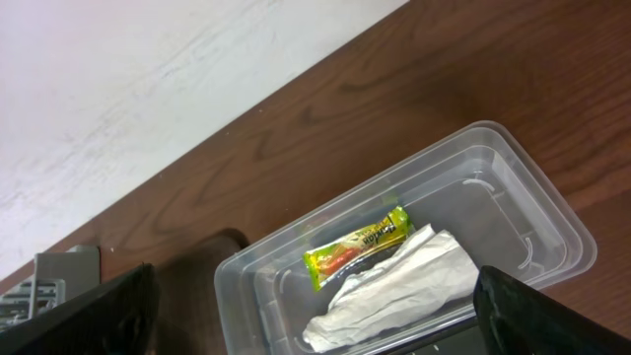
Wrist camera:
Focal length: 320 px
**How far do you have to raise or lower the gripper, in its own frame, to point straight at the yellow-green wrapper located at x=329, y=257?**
Down by 166 mm

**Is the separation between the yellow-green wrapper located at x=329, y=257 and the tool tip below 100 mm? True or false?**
False

